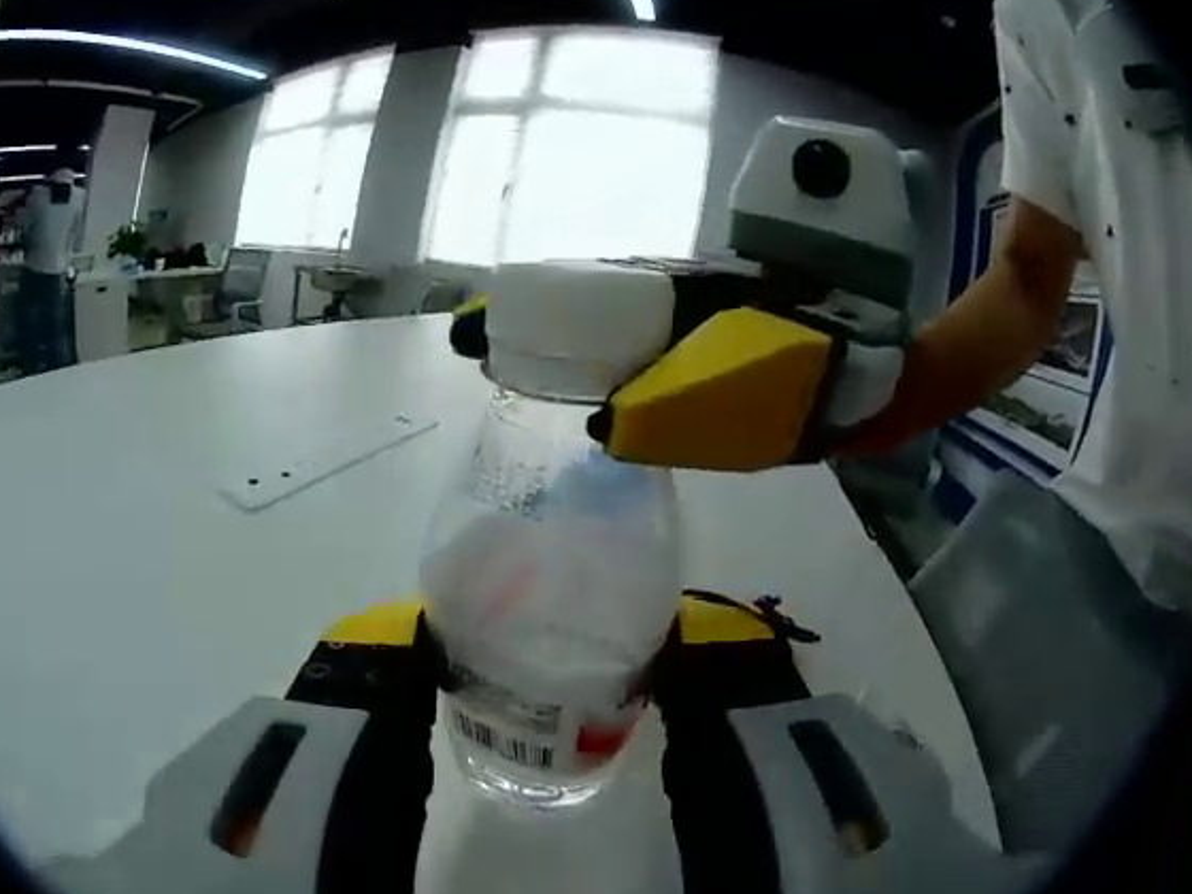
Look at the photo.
Q1. If we cropped this photo down to only its right half, would the white power strip still be in it?
A1. no

Q2. If this picture were rotated 90 degrees clockwise, which of the white cap at pixel (571, 326) or the white power strip would be further left?
A2. the white power strip

Q3. Would the white power strip be cut away before the middle if you cropped the photo bit by bit from its right side?
A3. no

Q4. If the photo is cropped starting at the upper edge, would the white cap at pixel (571, 326) be removed before the white power strip?
A4. yes

